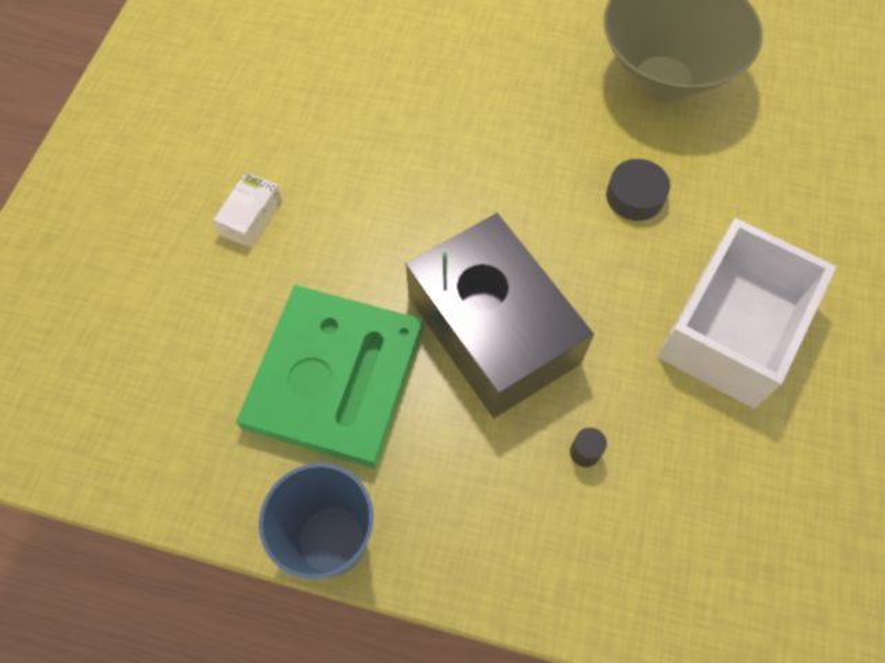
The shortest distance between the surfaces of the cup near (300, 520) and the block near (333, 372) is 33 millimetres.
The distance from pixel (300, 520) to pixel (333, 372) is 124 millimetres.
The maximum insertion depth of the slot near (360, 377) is 19 millimetres.
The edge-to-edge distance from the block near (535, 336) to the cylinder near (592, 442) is 53 millimetres.
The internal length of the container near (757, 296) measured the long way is 111 millimetres.
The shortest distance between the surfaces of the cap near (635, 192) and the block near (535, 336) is 122 millimetres.
